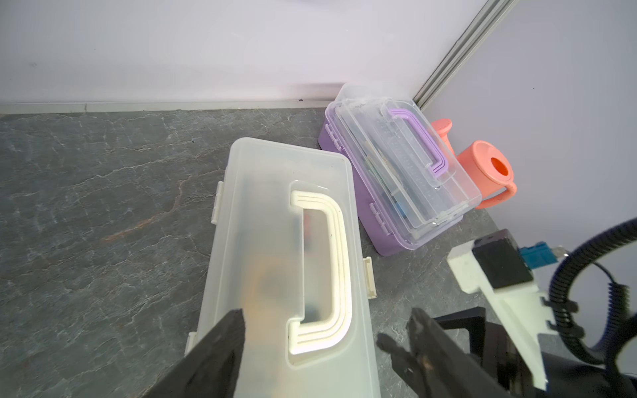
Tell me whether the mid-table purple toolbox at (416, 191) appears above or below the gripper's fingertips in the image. above
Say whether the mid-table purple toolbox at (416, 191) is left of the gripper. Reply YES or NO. NO
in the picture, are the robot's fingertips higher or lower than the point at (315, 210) lower
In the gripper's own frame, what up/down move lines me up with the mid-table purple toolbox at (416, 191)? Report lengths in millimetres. down: 51mm
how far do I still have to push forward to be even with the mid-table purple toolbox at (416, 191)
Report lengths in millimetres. 226mm
